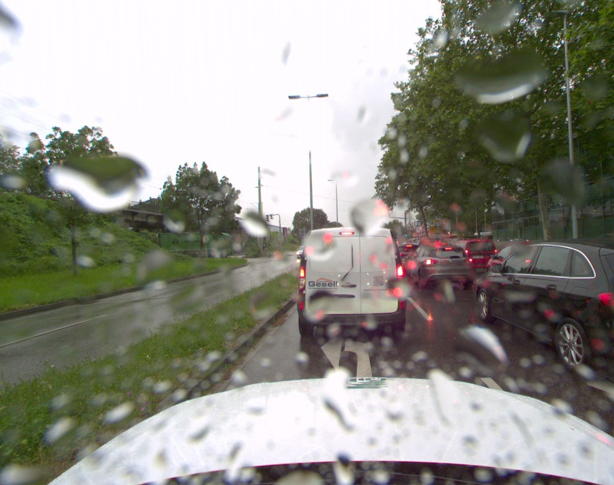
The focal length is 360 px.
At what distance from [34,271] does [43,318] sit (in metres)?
9.61

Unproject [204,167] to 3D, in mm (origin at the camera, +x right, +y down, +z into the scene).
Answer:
(-8629, -6451, 33334)

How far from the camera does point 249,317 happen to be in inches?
264

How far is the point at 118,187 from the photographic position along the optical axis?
19533 mm

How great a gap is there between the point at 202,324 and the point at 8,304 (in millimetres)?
8852

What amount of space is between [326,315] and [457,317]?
6.82 m

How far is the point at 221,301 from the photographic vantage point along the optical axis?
10991 mm

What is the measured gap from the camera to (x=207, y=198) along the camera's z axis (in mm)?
31966

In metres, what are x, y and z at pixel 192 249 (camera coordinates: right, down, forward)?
(-15.45, 1.02, 53.56)

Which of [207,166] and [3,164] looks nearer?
[207,166]

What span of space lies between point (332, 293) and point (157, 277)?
54.4 feet

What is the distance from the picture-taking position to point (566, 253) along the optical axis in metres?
4.08

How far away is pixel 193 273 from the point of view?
23.4 m

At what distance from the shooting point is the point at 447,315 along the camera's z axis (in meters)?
10.8

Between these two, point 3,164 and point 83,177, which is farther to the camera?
point 3,164

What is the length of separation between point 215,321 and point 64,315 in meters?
9.51

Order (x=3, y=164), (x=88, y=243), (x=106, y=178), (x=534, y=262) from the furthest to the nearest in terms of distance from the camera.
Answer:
(x=3, y=164) > (x=88, y=243) > (x=106, y=178) > (x=534, y=262)

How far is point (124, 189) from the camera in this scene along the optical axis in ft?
66.6

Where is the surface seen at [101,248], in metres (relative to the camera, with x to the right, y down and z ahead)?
(-14.19, 0.42, 27.82)

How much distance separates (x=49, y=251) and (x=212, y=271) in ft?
30.8

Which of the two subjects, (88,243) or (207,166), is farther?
(207,166)

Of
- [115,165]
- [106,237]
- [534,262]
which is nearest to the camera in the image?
[534,262]

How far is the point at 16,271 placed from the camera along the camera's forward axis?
1920 centimetres
